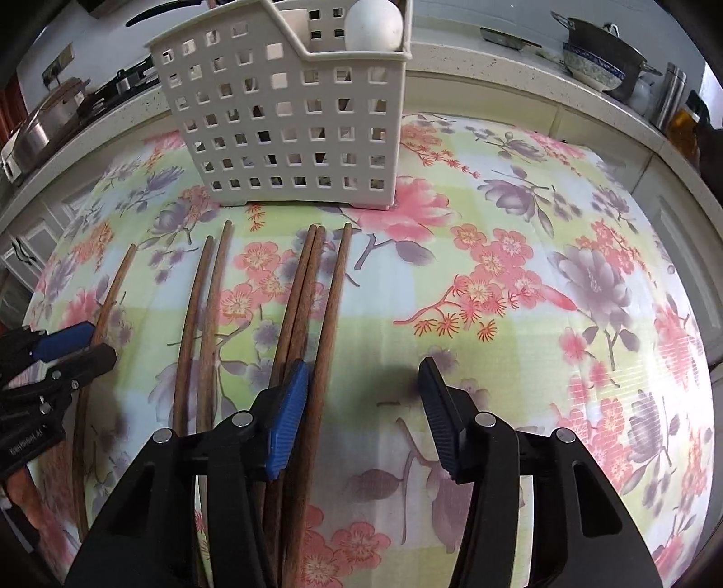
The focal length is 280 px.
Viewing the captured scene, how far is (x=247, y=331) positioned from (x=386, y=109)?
0.137 meters

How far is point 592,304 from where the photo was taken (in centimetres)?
14.5

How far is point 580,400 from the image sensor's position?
114 mm

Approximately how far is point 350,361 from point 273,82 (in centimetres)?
15.0

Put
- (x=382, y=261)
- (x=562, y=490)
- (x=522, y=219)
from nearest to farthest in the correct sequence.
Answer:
1. (x=562, y=490)
2. (x=382, y=261)
3. (x=522, y=219)

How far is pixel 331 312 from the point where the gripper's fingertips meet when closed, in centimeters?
3.7

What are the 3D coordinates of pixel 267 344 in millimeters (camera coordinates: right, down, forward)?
(-50, 23, 137)

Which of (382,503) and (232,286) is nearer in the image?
(382,503)

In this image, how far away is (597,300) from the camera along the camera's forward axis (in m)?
0.146

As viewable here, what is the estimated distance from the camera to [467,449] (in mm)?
66

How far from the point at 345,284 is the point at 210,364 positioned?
8.7 cm

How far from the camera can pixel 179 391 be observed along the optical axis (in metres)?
0.120

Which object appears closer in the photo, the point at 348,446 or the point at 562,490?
the point at 562,490

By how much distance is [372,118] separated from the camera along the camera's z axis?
124 mm

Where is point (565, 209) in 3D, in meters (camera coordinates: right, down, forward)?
(0.183, -0.081, 0.194)

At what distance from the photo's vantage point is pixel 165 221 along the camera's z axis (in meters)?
0.194

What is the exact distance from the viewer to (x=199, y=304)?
0.492ft

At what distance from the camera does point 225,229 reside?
0.173 metres

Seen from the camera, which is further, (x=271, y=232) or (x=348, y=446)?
(x=271, y=232)

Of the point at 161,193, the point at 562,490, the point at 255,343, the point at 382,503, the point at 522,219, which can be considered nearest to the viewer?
the point at 562,490

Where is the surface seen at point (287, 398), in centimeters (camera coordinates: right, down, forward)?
(-2.6, 3.4, 9.0)

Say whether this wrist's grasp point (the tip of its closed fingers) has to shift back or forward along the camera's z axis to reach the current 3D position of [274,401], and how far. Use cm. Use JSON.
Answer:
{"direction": "back", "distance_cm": 4.2}

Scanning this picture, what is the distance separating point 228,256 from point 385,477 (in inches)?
6.24

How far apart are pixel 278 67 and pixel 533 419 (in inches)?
8.62

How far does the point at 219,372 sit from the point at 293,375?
0.053m

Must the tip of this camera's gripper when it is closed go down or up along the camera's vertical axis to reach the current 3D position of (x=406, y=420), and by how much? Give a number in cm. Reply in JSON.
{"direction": "down", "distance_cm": 1.9}

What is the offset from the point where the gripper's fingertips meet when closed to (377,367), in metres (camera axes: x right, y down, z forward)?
(0.005, -0.004, 0.001)
